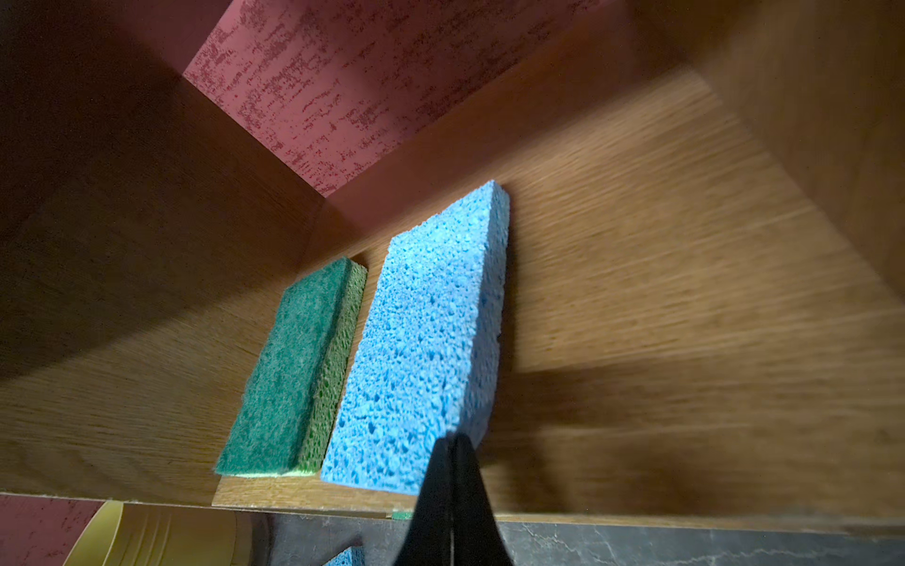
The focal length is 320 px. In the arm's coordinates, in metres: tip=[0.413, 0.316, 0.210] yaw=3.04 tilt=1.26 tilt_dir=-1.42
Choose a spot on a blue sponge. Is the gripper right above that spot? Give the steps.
Blue sponge: pixel (422, 376)
Spot straight below the gripper: (485, 470)
Error right in the image: about -0.009 m
Error up in the image: about 0.027 m
Image right, in the arm's axes = (cos(yaw), sin(yaw)) = (cos(3.04), sin(3.04)) = (-0.995, 0.101)
Image up, in the arm's axes = (-sin(yaw), cos(yaw)) = (-0.101, -0.995)
Move = error right * image right + error up * image up = -0.009 * (-0.995, 0.101) + 0.027 * (-0.101, -0.995) = (0.006, -0.028) m
Target = tip + move = (0.413, 0.316) + (0.006, -0.028) = (0.419, 0.288) m
Length of the move = sqrt(0.006^2 + (-0.028)^2) = 0.029 m
Lined up (within 0.02 m)? 0.029 >= 0.02, so no
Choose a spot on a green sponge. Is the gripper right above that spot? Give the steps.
Green sponge: pixel (284, 421)
Spot straight below the gripper: (485, 470)
Error right in the image: about -0.098 m
Error up in the image: about 0.029 m
Image right, in the arm's axes = (cos(yaw), sin(yaw)) = (cos(3.04), sin(3.04)) = (-0.995, 0.101)
Image up, in the arm's axes = (-sin(yaw), cos(yaw)) = (-0.101, -0.995)
Move = error right * image right + error up * image up = -0.098 * (-0.995, 0.101) + 0.029 * (-0.101, -0.995) = (0.095, -0.039) m
Target = tip + move = (0.413, 0.316) + (0.095, -0.039) = (0.508, 0.277) m
Length of the move = sqrt(0.095^2 + (-0.039)^2) = 0.103 m
Lined up (within 0.02 m)? 0.103 >= 0.02, so no
